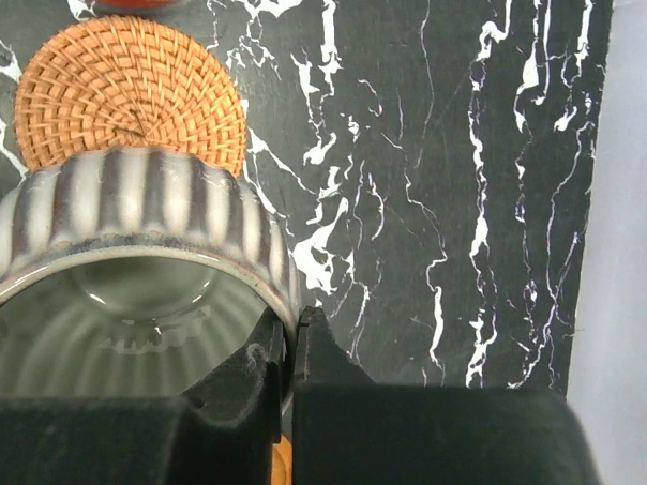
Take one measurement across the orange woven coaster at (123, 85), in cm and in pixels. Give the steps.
True span ≈ 9.3 cm
Opposite edges: (16, 92), (238, 97)
Span in pixels = √((238 - 16)² + (97 - 92)²) = 222 px
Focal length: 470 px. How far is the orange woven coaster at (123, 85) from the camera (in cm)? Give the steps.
Depth = focal length × true span / span in pixels = 470 × 9.3 / 222 = 19.7 cm
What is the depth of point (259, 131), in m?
0.24
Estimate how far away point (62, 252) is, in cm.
9.7
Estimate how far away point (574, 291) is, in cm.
38.5
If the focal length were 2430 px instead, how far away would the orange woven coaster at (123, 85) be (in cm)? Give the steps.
Depth = focal length × true span / span in pixels = 2430 × 9.3 / 222 = 101.8 cm
